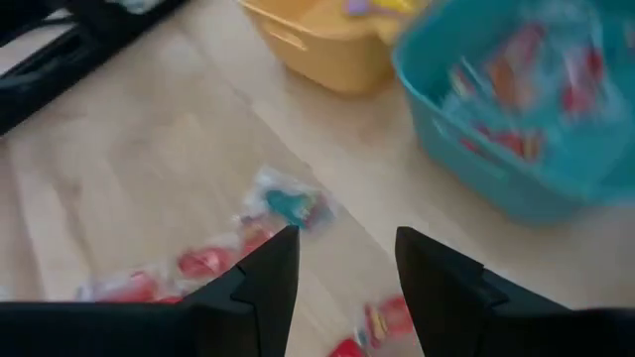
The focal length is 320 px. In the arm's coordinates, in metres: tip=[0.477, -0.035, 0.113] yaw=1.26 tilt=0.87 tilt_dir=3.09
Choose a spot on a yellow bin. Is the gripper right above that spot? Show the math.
Yellow bin: at (324, 43)
Where the gripper would land: (385, 286)
Gap right in the picture ≈ -0.019 m
Gap up in the picture ≈ 0.146 m
Picture right, in the arm's axes = (cos(yaw), sin(yaw)) = (cos(1.26), sin(1.26)) = (0.306, 0.952)
Picture up, in the arm's axes = (-sin(yaw), cos(yaw)) = (-0.952, 0.306)
Move = gap right * picture right + gap up * picture up = -0.019 * (0.306, 0.952) + 0.146 * (-0.952, 0.306) = (-0.145, 0.027) m
Goal = tip + move = (0.477, -0.035) + (-0.145, 0.027) = (0.332, -0.008) m
Distance to move = sqrt((-0.145)^2 + 0.027^2) = 0.147 m
Lined up (within 0.02 m)? 0.147 >= 0.02, so no
